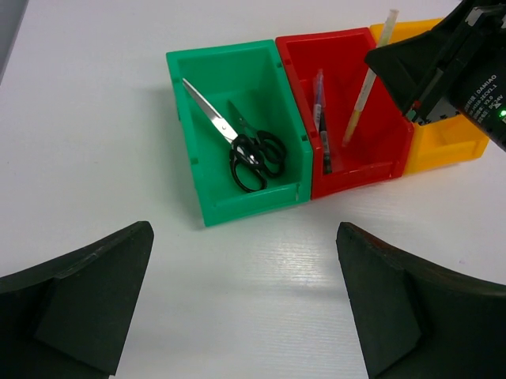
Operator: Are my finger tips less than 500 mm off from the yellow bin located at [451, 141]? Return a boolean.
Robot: True
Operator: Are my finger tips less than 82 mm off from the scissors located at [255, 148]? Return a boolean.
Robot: False
